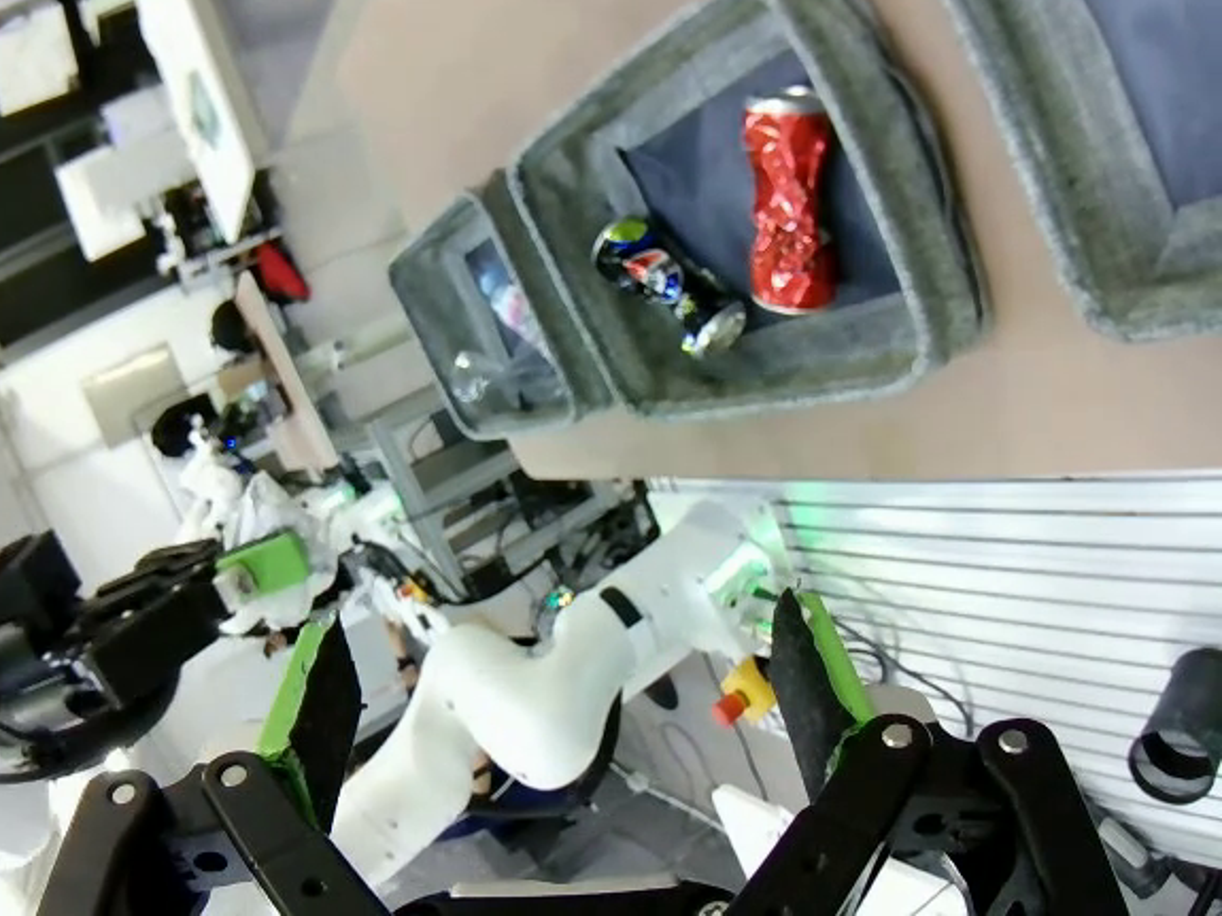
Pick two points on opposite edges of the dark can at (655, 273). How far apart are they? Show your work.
Physical size ~ 12.0 cm
Opposite edges: (606, 228), (731, 343)
Size in pixels = sqrt((731 - 606)**2 + (343 - 228)**2) = 170 px
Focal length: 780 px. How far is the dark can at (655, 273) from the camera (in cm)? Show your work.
Distance = focal length * physical size / size in pixels = 780 * 12.0 / 170 = 55.1 cm
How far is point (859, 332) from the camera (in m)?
0.454
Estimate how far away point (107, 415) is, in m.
5.213
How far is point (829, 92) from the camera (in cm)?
31.3
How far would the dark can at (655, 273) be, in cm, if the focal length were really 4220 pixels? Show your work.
Distance = focal length * physical size / size in pixels = 4220 * 12.0 / 170 = 297.9 cm
